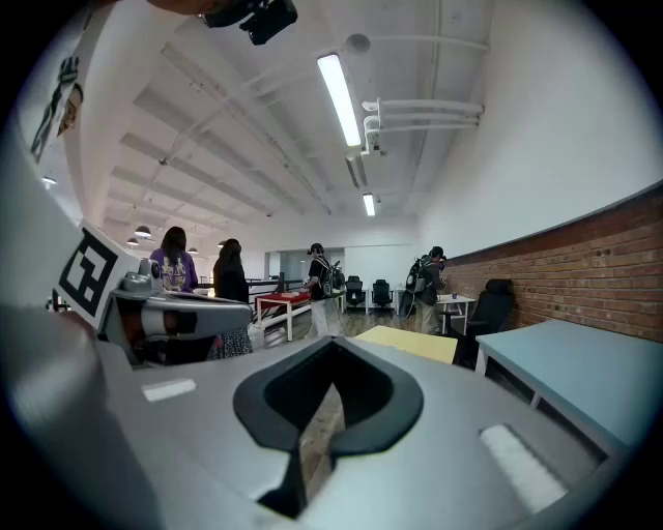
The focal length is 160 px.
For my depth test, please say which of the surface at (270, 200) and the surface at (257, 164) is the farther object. surface at (270, 200)
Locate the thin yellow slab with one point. (408, 343)
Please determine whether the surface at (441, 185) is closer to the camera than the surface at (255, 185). Yep.
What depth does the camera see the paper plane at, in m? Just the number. No paper plane visible.
